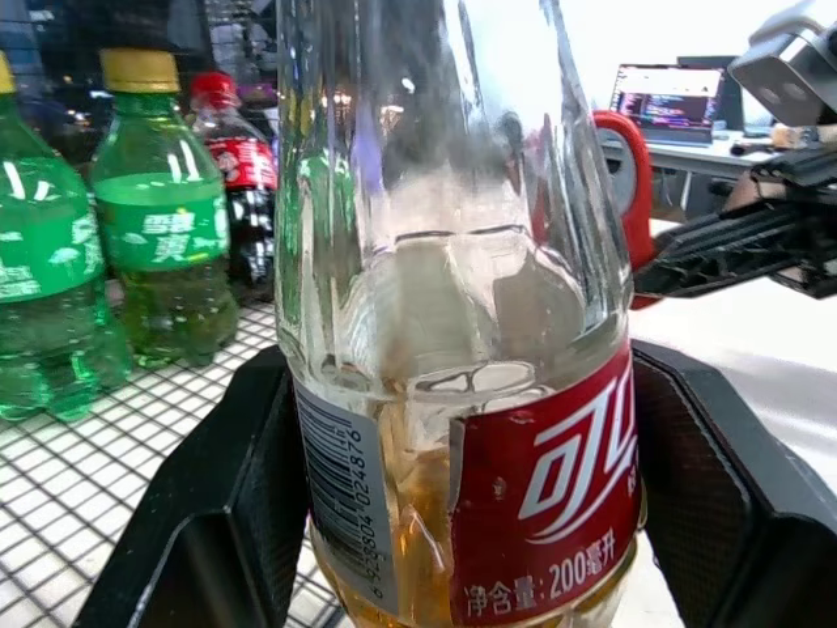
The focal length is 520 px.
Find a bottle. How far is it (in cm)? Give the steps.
Pixel: (158, 186)
Edge pixels: (131, 49), (193, 366)
Size in the image = √((193 − 131)² + (366 − 49)²) = 323 px
Actual size ≈ 16.5 cm
Distance = focal length × actual size ÷ size in the image = 520 × 16.5 ÷ 323 = 26.6 cm
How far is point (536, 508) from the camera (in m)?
0.061
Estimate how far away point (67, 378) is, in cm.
25.0
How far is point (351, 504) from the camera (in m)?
0.066
